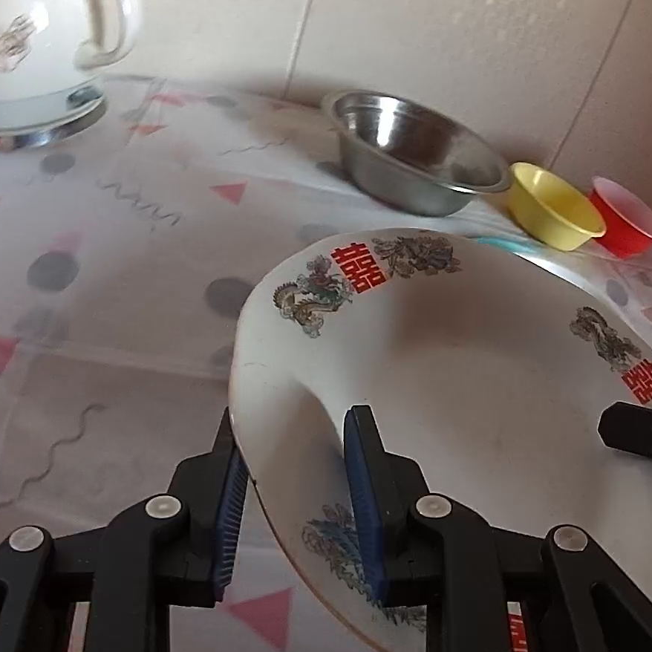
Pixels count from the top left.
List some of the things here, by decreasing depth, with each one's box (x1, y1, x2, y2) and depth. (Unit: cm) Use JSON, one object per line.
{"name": "stainless steel bowl", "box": [322, 91, 512, 216], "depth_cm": 42.7}
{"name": "yellow bowl", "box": [508, 163, 606, 251], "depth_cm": 35.9}

